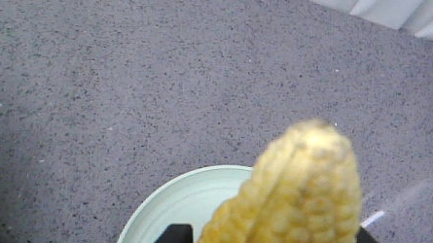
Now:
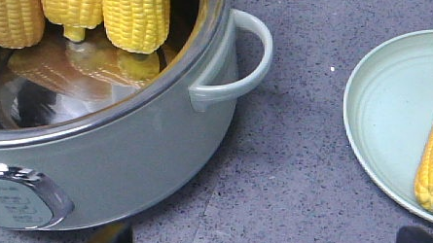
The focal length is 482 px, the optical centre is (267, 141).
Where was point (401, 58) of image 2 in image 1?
[181, 198]
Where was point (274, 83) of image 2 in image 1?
[28, 237]
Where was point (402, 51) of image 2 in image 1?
[182, 190]
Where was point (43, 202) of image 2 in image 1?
out of view
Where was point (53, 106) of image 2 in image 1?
out of view
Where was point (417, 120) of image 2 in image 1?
out of view
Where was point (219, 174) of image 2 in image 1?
out of view
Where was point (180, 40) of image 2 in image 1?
out of view
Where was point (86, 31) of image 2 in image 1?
out of view
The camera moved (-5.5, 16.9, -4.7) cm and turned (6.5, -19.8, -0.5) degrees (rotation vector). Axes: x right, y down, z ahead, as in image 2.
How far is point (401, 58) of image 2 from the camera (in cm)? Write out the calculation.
Same point in image 1: (181, 198)
Lens distortion: small
Corrected for the turn = (181, 198) rotated by (-6.5, 19.8, 0.5) degrees = (349, 255)
Shift in y = 255 − 58 = 197 px
Pixels from centre = 255 − 141 = 114 px
Depth = (focal length × move down − pixels from centre × move ahead) ÷ shift = (482 × 16.9 − 114 × (-4.7)) ÷ 197 = (8145.8 − (-535.8)) ÷ 197 = 8681.6 ÷ 197 = 44.1 cm
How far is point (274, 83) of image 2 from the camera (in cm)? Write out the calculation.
Same point in image 1: (28, 237)
Lens distortion: small
Corrected for the turn = (28, 237) rotated by (-6.5, 19.8, 0.5) degrees = (207, 282)
Shift in y = 282 − 83 = 199 px
Pixels from centre = 282 − 141 = 141 px
Depth = (focal length × move down − pixels from centre × move ahead) ÷ shift = (482 × 16.9 − 141 × (-4.7)) ÷ 199 = (8145.8 − (-662.7)) ÷ 199 = 8808.5 ÷ 199 = 44.3 cm
